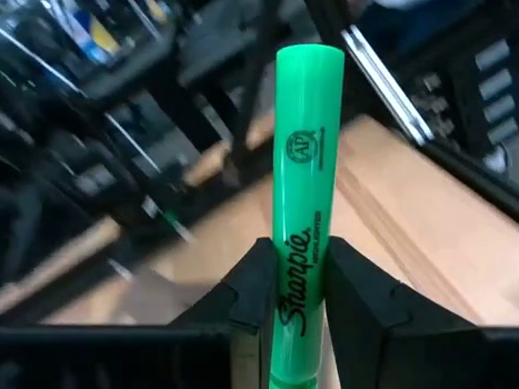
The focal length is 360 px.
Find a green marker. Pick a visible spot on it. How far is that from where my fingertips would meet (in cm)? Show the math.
Where the fingertips would meet: pixel (301, 255), depth ≈ 11.0 cm
Green marker: pixel (305, 211), depth ≈ 9.2 cm
Ahead = object depth − fingertip depth = 9.2 − 11.0 = -1.8 cm
Right of the fingertips ≈ -0.1 cm
Down from the fingertips ≈ -1.4 cm
Distance = √(ahead² + right² + down²) = √((-1.8)² + (-0.1)² + (-1.4)²) = 2.3 cm
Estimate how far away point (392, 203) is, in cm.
36.2
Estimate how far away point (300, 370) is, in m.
0.10
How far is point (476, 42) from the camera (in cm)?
46.9
